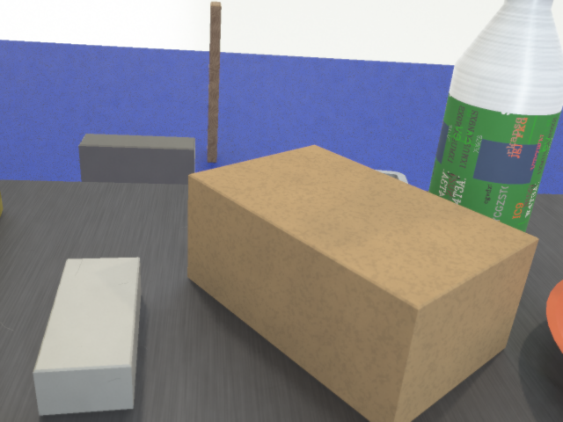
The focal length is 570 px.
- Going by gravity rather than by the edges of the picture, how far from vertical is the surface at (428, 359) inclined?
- 0°.
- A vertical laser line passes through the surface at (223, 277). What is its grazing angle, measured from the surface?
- 0°.
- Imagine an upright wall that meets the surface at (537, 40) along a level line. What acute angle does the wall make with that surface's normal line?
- 61°.
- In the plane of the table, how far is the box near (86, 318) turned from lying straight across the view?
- 80°.
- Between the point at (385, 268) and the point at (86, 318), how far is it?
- 13.6 centimeters.
